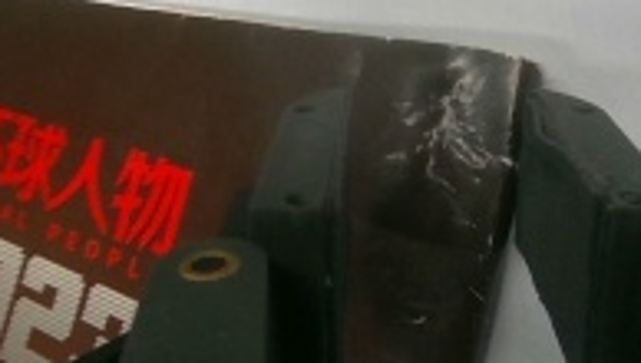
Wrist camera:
**In terms of depth, which comes first from the camera: pixel 384,44 or pixel 536,110?
Options: pixel 536,110 | pixel 384,44**
pixel 536,110

**I'm trying to tell which is farther from the camera, pixel 137,239 or pixel 576,94.
Options: pixel 137,239 | pixel 576,94**
pixel 137,239

**Estimate the true distance between pixel 384,44 and pixel 137,239.
Options: 6 centimetres | 12 centimetres | 26 centimetres | 3 centimetres**
6 centimetres

**Which has the larger distance to the camera, pixel 636,8 or pixel 239,34?
Options: pixel 636,8 | pixel 239,34**
pixel 239,34

